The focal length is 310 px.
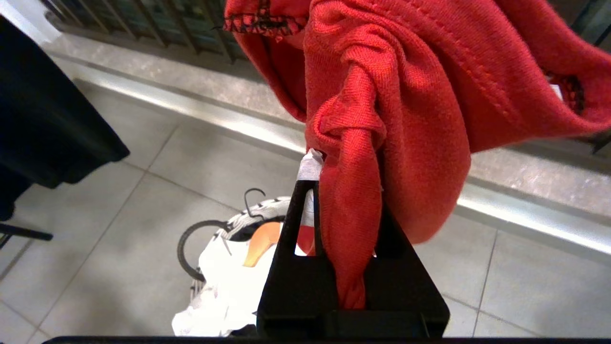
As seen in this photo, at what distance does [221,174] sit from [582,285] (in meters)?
1.072

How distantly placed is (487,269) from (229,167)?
849 millimetres

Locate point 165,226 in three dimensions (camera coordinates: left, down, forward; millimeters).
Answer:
(471, 178, 1036)

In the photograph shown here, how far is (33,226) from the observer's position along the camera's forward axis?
1.128 meters

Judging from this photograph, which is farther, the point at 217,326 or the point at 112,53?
the point at 112,53

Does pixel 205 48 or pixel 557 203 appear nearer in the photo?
pixel 557 203

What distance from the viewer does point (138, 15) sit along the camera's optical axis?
911 millimetres

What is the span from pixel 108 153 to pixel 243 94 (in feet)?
1.424

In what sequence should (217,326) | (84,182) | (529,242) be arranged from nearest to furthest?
(217,326) < (529,242) < (84,182)

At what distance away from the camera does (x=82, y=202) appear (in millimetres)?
1135

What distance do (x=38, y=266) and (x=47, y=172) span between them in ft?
2.688

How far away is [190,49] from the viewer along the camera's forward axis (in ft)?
2.963

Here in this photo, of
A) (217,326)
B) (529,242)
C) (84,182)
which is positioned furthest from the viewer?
(84,182)

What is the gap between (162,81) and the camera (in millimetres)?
972

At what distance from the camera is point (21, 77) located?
15.49 inches

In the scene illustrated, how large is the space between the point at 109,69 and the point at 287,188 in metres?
0.731

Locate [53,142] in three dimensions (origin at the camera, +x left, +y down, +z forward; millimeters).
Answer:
(390, -48, 475)

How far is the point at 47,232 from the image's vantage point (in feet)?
3.620

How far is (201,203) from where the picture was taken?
104.9 centimetres

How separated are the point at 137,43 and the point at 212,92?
0.354m

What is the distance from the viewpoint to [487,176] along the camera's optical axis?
0.666 meters

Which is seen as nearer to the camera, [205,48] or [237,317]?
[237,317]

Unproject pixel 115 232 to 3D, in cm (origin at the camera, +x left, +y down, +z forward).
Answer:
(65.3, 20.2, 105.7)
